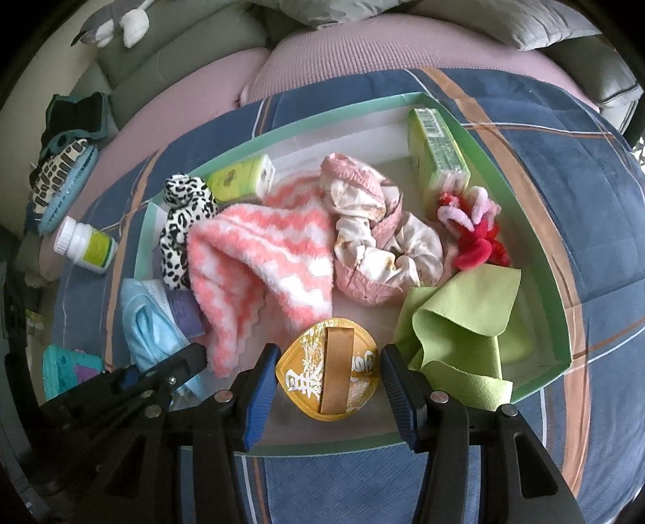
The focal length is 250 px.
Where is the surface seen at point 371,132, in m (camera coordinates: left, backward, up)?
(-0.039, -0.185, 0.133)

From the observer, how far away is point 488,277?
0.111m

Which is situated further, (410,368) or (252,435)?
(410,368)

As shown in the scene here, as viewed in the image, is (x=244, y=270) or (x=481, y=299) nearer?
(x=481, y=299)

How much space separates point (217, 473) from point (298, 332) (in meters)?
0.083

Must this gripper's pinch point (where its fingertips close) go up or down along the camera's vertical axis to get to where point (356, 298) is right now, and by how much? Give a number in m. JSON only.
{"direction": "up", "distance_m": 0.029}

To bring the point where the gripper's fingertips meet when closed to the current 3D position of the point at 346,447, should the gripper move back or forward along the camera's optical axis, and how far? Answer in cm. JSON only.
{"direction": "back", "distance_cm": 2.9}

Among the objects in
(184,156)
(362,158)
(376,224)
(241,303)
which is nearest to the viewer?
(376,224)

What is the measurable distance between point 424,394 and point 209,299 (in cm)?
12.4

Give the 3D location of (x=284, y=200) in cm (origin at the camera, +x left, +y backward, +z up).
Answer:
(2.7, -15.1, 5.4)

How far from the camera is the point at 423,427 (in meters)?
0.066

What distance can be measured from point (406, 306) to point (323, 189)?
0.077 m

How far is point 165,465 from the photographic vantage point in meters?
0.046

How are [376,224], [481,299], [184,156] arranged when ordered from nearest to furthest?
1. [481,299]
2. [376,224]
3. [184,156]

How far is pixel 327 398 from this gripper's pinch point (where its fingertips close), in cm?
2.7

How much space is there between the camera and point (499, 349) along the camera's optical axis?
108mm

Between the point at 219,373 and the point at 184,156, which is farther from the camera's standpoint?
the point at 184,156

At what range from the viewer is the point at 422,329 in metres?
0.110

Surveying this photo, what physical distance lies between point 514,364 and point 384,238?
107mm

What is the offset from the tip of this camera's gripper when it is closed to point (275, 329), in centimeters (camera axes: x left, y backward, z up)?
(3.2, -1.6, 1.0)

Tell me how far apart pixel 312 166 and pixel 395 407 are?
0.599 feet

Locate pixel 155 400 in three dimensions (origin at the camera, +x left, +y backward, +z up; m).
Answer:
(0.074, -0.079, -0.050)

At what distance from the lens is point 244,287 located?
0.149m

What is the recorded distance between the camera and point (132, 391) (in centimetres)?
8.2

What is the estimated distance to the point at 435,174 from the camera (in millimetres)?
110

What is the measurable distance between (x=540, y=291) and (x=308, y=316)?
0.133 meters

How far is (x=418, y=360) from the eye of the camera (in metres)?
0.111
